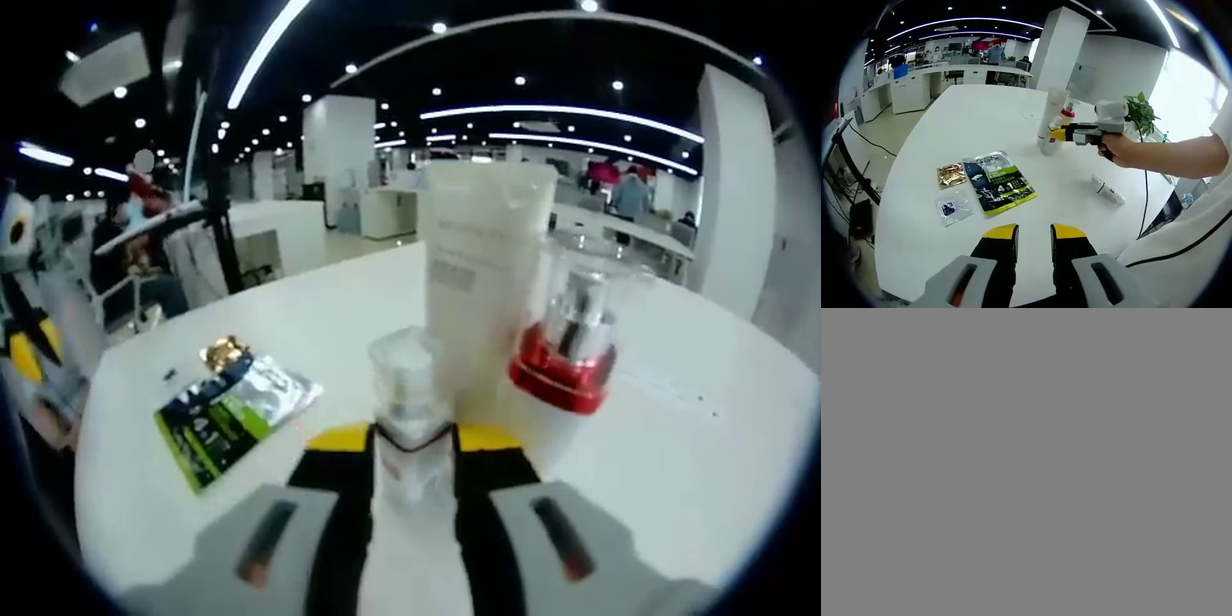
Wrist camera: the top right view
If I'm looking through this camera, how far away is the table @ (968, 109)? Round it.
Answer: 50cm.
nearer the camera? the gold packet @ (951, 174) or pixel (1026, 262)
Answer: Pixel (1026, 262) is the nearer one.
Under 10cm from the camera, pixel (917, 141)?
Answer: no
Estimate the camera's range to pixel (1112, 71). Round it.
Answer: Around 205cm.
